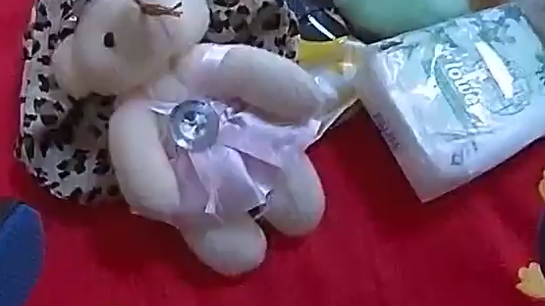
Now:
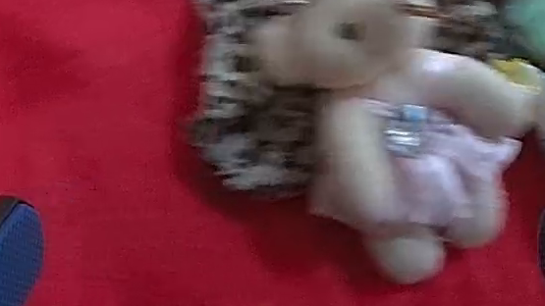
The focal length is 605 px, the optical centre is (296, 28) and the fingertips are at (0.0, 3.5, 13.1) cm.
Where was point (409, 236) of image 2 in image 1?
[220, 228]
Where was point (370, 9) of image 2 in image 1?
[119, 16]
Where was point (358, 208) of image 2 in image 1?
[154, 204]
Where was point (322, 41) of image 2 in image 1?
[92, 53]
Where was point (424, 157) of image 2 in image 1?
[215, 148]
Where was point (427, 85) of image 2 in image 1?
[203, 78]
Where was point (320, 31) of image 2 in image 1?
[90, 44]
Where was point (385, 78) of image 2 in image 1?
[162, 78]
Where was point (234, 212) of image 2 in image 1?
[69, 219]
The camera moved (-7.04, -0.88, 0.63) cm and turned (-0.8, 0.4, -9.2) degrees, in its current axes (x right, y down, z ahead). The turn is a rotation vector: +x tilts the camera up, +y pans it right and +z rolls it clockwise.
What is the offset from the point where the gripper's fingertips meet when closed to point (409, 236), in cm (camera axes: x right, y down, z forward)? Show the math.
Match in image 1: (220, 228)
Lens distortion: large, but it mostly cancels out here
With the camera's turn undone = (220, 228) rotated by (0.8, -0.4, 9.2) degrees = (186, 204)
Parallax in x = 186 - 409 = -223 px
Pixels from centre = 186 - 296 = -110 px
Depth = (focal length * move right - pixels from centre * move ahead) / parallax = (605 * (-7.04) - (-110) * 0.63) / (-223) = (-4259.2 - (-69.3)) / (-223) = -4189.9 / (-223) = 18.8 cm
Right of the camera: about 3.7 cm
Down from the camera: about 6.8 cm
Offset = (right, down, depth) - fingertips = (3.7, 6.8, 18.8) - (0.0, 3.5, 13.1) = (3.7, 3.3, 5.7) cm
Between the fingers? no
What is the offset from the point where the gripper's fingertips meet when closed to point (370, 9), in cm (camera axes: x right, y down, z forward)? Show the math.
Match in image 1: (119, 16)
Lens distortion: small
With the camera's turn undone = (119, 16) rotated by (0.8, -0.4, 9.2) degrees = (119, -21)
Parallax in x = 119 - 370 = -251 px
Pixels from centre = 119 - 296 = -177 px
Depth = (focal length * move right - pixels from centre * move ahead) / parallax = (605 * (-7.04) - (-177) * 0.63) / (-251) = (-4259.2 - (-111.51)) / (-251) = -4147.69 / (-251) = 16.5 cm
Right of the camera = (x - centre x) * depth / focal length = (370 - 296) * 16.5 / 605 = 2.0 cm
Down from the camera = (y - centre y) * depth / focal length = (9 - 28) * 16.5 / 605 = -0.5 cm
Offset = (right, down, depth) - fingertips = (2.0, -0.5, 16.5) - (0.0, 3.5, 13.1) = (2.0, -4.0, 3.4) cm
Between the fingers? no
